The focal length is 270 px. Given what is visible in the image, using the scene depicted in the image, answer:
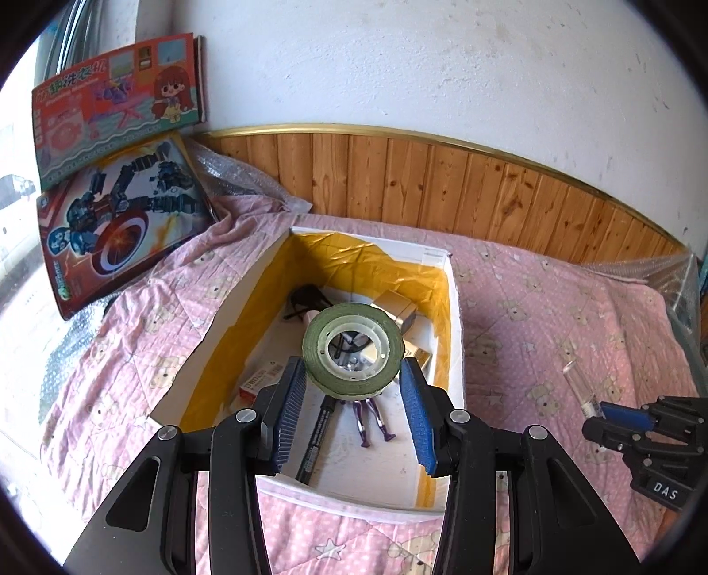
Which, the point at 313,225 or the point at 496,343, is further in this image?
the point at 313,225

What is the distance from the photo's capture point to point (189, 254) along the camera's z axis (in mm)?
499

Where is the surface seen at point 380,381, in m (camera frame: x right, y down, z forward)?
(0.013, 0.039, 0.116)

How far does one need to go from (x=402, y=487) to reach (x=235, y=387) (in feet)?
0.704

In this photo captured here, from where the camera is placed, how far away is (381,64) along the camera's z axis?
431 mm

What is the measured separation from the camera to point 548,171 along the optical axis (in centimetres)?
46.9

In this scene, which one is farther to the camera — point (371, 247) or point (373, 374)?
point (371, 247)

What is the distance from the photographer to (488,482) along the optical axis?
0.048 m

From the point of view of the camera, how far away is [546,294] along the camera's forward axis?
47.2cm

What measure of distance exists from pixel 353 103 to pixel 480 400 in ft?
2.021

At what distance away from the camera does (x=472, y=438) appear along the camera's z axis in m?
0.065

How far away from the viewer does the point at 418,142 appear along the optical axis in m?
0.524

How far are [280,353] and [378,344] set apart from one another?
25.0cm

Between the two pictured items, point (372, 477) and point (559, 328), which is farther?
point (559, 328)

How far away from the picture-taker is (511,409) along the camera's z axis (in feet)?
0.940

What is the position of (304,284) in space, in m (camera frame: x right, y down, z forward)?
(-0.072, -0.014, 0.426)

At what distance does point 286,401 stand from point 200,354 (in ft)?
0.556
